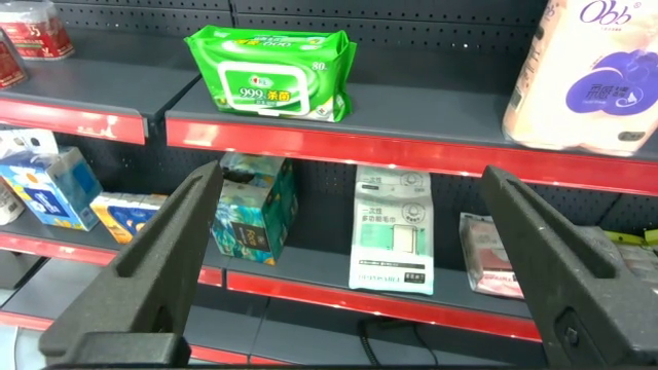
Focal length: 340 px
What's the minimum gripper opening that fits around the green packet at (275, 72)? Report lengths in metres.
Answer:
0.103 meters
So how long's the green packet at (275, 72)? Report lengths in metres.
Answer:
0.177 meters
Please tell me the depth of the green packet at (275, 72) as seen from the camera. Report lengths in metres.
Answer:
0.391 meters
